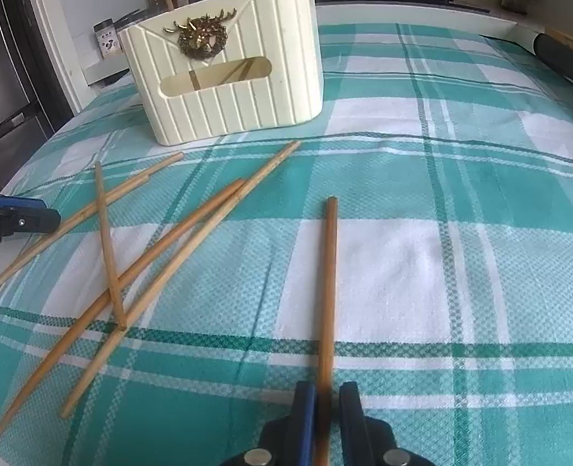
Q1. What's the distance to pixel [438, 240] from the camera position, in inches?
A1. 6.5 in

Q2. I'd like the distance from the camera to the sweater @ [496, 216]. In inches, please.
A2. Sweater not found

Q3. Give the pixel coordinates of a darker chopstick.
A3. [328, 279]

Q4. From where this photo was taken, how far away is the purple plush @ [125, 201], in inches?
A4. Not in frame

